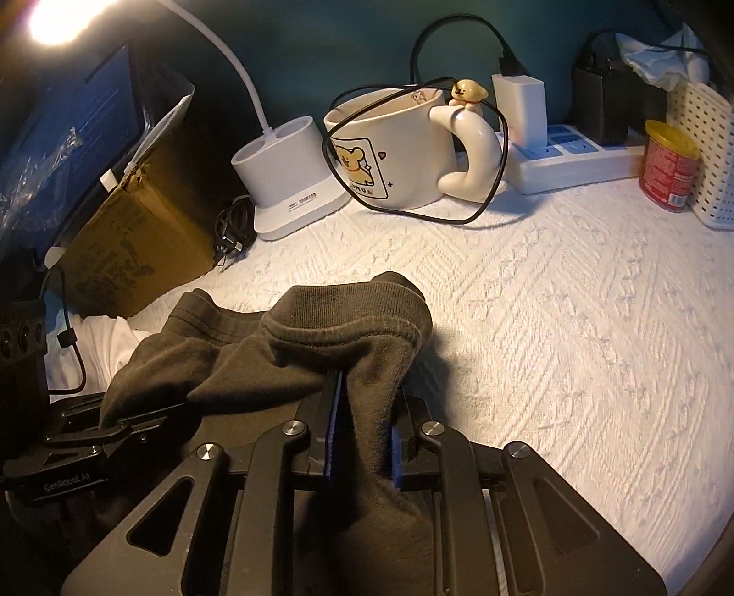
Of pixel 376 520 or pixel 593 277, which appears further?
pixel 593 277

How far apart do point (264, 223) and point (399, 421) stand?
8.80 inches

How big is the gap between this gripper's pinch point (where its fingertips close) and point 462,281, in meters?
0.077

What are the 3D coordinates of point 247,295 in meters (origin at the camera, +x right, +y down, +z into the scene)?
(-0.090, -0.003, 0.209)

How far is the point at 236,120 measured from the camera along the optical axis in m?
0.223

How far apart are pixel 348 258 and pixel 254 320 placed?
7.7 cm

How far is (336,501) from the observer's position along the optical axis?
0.264 feet

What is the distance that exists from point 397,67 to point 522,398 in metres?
0.264

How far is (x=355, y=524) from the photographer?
7.4 cm

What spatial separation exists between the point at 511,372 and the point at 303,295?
10.2cm

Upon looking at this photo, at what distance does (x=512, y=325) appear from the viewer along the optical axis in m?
0.130

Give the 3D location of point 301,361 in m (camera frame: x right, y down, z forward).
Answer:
(-0.027, 0.027, 0.119)

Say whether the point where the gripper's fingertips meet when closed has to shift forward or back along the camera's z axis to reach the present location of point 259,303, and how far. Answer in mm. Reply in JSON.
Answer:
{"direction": "forward", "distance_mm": 70}

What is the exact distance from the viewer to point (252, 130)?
0.236 meters

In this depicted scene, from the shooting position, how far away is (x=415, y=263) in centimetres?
17.4

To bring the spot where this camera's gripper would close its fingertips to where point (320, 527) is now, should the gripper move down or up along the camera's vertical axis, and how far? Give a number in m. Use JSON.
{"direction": "down", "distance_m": 0.047}

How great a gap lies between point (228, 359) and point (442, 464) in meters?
0.118

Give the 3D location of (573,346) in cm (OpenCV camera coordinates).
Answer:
(10.3, 2.3, 11.0)

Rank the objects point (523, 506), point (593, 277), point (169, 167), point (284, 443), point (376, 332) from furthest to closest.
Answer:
point (169, 167)
point (593, 277)
point (376, 332)
point (284, 443)
point (523, 506)

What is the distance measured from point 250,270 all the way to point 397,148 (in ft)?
0.500

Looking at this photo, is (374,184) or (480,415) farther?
(374,184)

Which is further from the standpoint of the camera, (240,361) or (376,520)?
(240,361)

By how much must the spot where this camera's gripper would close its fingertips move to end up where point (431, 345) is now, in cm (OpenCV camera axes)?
(3.4, -1.3, 1.1)

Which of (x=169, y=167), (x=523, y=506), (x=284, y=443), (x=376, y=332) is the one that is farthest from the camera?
(x=169, y=167)

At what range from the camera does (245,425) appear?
125 millimetres

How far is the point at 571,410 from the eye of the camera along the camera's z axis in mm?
94

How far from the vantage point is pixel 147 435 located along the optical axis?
0.105 m
